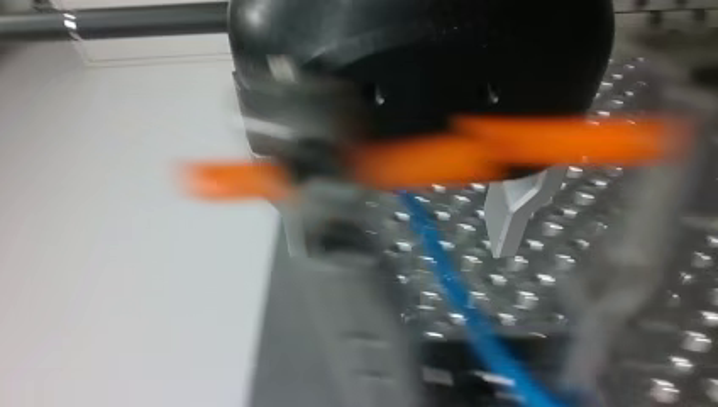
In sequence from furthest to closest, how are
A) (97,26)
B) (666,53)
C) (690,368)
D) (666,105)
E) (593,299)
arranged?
(97,26) → (666,53) → (666,105) → (593,299) → (690,368)

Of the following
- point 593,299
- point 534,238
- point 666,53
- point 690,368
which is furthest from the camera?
point 666,53

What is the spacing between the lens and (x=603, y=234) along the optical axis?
239mm

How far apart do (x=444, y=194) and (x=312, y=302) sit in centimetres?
9.0

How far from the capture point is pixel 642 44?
353 mm

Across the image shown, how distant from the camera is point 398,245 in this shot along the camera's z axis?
0.243m

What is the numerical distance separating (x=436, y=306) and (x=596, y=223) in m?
0.091

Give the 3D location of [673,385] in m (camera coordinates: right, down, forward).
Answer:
(0.112, 0.060, 0.187)

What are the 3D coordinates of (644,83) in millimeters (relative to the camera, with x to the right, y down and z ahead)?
(173, -84, 320)

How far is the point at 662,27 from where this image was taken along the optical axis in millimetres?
368

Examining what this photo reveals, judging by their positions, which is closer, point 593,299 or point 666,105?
point 593,299

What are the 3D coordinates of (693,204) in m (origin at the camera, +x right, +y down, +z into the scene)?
(0.158, -0.007, 0.248)

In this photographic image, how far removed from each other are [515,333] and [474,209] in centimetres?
7.0

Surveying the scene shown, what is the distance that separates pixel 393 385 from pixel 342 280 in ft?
0.179

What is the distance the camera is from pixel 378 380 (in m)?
0.197

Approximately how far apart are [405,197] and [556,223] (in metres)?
0.073

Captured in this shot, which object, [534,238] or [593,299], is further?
[534,238]

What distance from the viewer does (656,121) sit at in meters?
0.294

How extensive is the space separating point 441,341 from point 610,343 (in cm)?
6.5

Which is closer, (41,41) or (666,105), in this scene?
(666,105)

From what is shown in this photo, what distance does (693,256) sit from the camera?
0.227m

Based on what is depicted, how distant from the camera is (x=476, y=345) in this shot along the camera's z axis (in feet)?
0.667

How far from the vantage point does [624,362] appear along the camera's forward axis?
0.195 metres
